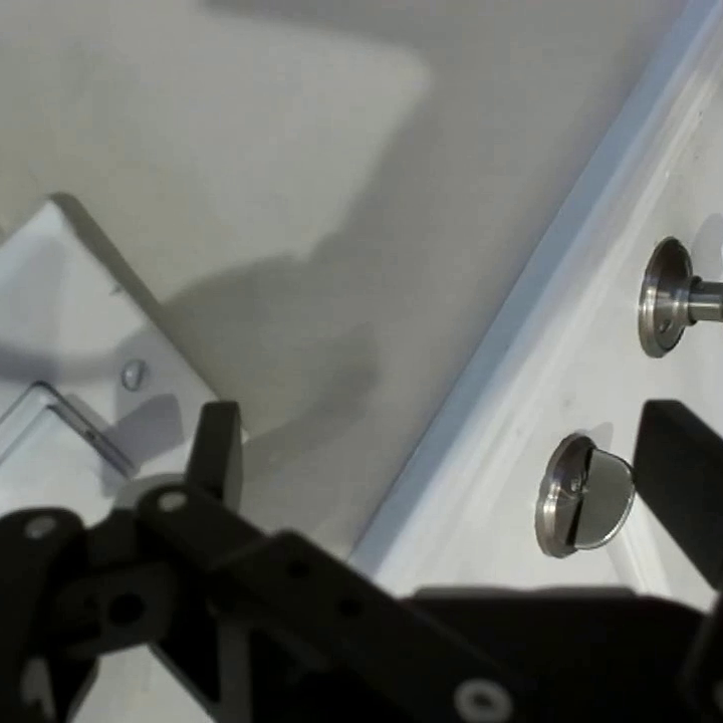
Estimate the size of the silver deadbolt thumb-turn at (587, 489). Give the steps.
Real span ≈ 5.7 cm
Opposite edges: (560, 557), (603, 450)
Span in pixels = √((603 - 560)² + (557 - 450)²) = 115 px
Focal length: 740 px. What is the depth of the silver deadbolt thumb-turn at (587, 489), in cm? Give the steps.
Depth = focal length × real span / span in pixels = 740 × 5.7 / 115 = 36.7 cm
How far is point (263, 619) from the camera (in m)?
0.09
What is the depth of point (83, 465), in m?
0.16
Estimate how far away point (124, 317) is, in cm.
16.1
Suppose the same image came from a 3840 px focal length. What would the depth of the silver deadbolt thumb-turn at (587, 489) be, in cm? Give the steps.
Depth = focal length × real span / span in pixels = 3840 × 5.7 / 115 = 190.3 cm
